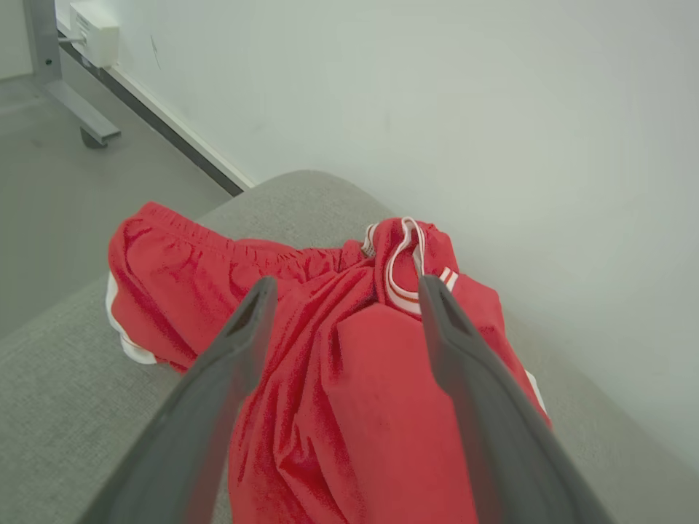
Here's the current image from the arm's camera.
depth from camera for the spot at pixel column 687, row 493
Tell me briefly.
Roughly 43.2 centimeters from the viewpoint.

Check the photo: how much farther is the spot at pixel column 657, row 321 than the spot at pixel column 490, row 381? Tell me briefly.
Around 44.3 centimeters deeper.

So how far is the spot at pixel column 657, row 321 from the spot at pixel column 624, row 51? Tell me briefly.
I get 37.4 centimeters.

Figure out whether the spot at pixel column 682, row 493 or the spot at pixel column 15, row 252 is nearer the camera. Tell me briefly.
The closer one is the spot at pixel column 682, row 493.

depth of the spot at pixel column 629, row 65
Tell me briefly.
I'd estimate 40.7 centimeters.

i need the depth for the spot at pixel column 624, row 51
Tell me briefly.
Approximately 40.3 centimeters.

